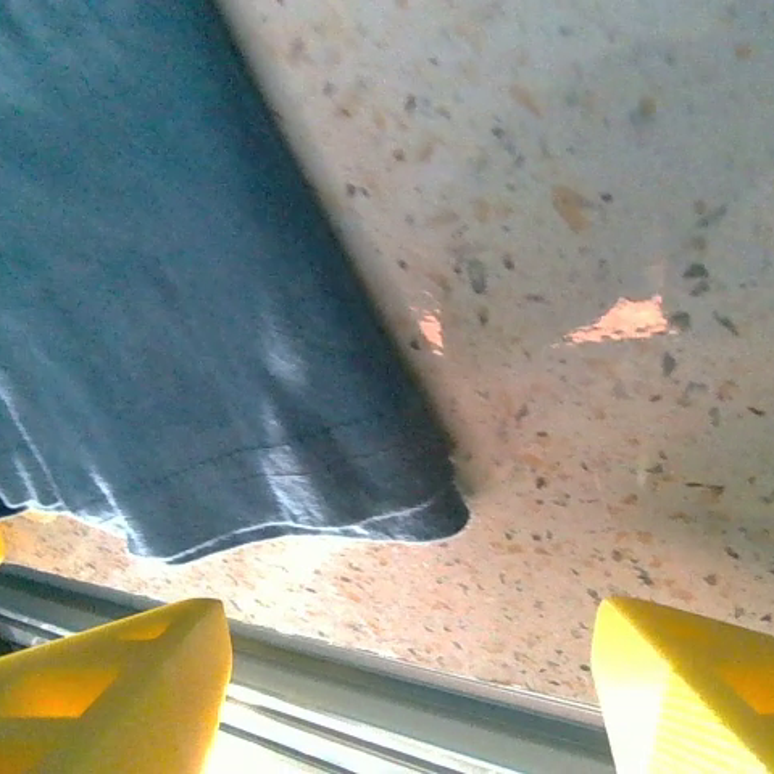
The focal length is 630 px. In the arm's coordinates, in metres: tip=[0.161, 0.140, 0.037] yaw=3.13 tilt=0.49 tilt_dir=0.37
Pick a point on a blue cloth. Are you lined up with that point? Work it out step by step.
Blue cloth: at (134, 339)
Where the gripper would land: (474, 510)
Offset right in the picture: about -0.075 m
Offset up in the picture: about 0.016 m
Picture right, in the arm's axes = (cos(yaw), sin(yaw)) = (cos(3.13), sin(3.13)) = (-1.000, 0.012)
Picture up, in the arm's axes = (-sin(yaw), cos(yaw)) = (-0.012, -1.000)
Move = offset right * picture right + offset up * picture up = -0.075 * (-1.000, 0.012) + 0.016 * (-0.012, -1.000) = (0.075, -0.017) m
New position = tip + move = (0.161, 0.140) + (0.075, -0.017) = (0.236, 0.123) m
Distance to move = sqrt(0.075^2 + (-0.017)^2) = 0.077 m
Lined up (within 0.02 m)? 0.077 >= 0.02, so no
